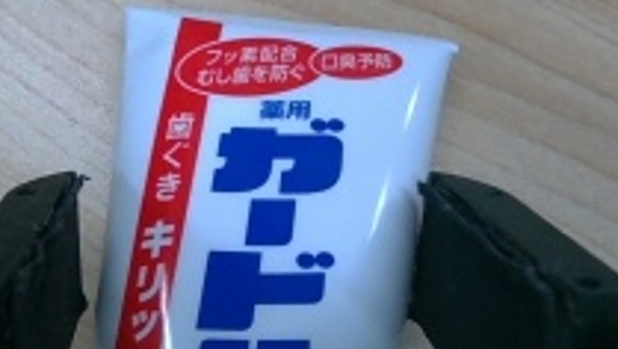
- Quick sanity check: the surface at (x=235, y=60) more than 4.9 cm out from the camera? Return a boolean.
- true
- Guess how far the surface at (x=379, y=246) is from the lens. No need to be exact.
- 9 cm
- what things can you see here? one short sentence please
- there's a white tube with japanese writing, two black gripper fingers and a light wooden surface.
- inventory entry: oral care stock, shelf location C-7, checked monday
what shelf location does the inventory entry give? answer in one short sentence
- the shelf location is C-7.
- For this image, determine the depth of the surface at (x=542, y=39). No need to be exact.
- 14 cm
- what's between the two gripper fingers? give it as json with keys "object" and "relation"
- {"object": "white tube with red and blue japanese text", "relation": "between the gripper fingers"}
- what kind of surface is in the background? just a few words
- light wood-grain surface
